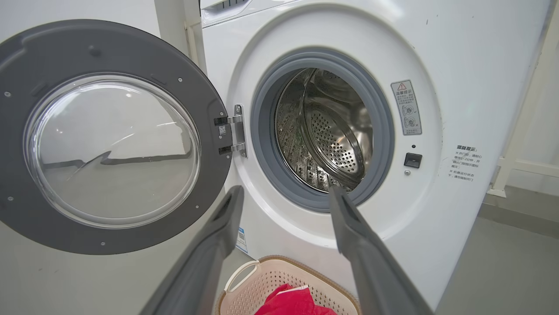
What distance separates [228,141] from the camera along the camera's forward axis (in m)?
0.528

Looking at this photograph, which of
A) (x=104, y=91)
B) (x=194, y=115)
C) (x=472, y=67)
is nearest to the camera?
(x=472, y=67)

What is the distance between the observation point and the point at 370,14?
27.8 centimetres

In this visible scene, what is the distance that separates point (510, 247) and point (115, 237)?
1.231 meters

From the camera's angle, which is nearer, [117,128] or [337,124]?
[117,128]

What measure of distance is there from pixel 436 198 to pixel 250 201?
16.76 inches

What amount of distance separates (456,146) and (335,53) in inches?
8.69

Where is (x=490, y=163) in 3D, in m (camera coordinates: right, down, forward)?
(0.257, -0.014, 0.249)

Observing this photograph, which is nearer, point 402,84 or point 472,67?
point 472,67

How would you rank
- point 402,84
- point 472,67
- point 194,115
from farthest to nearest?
1. point 194,115
2. point 402,84
3. point 472,67

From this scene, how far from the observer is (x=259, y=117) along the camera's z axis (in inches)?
19.61

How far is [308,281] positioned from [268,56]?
513 mm

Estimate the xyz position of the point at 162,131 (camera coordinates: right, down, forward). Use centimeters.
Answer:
(-23.3, -8.7, 43.1)

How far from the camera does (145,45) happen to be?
1.234 ft

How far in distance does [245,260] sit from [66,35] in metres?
0.687

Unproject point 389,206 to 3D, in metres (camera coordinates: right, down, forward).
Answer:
(0.191, 0.054, 0.367)

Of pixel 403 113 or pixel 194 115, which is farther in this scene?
pixel 194 115

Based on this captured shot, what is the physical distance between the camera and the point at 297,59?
38.3 centimetres

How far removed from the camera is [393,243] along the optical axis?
36.4 cm

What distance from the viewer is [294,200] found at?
0.510 m

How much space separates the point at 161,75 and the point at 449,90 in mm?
462

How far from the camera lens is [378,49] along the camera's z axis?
0.977 ft

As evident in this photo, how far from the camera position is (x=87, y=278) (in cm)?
67.1
